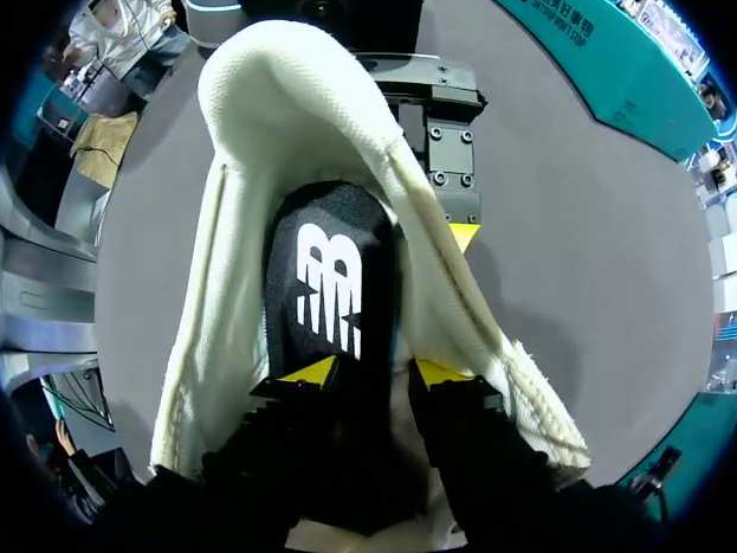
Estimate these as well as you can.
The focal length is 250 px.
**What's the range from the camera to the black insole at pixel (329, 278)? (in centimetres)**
Close to 10.8 centimetres.

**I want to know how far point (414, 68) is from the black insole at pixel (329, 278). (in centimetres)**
It comes to 10.0 centimetres.

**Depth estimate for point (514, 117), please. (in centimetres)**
Somewhere near 15.1 centimetres.

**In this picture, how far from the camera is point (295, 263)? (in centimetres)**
About 10.8 centimetres from the camera.

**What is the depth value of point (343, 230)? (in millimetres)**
It's roughly 106 millimetres from the lens.

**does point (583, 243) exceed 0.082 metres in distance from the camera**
Yes

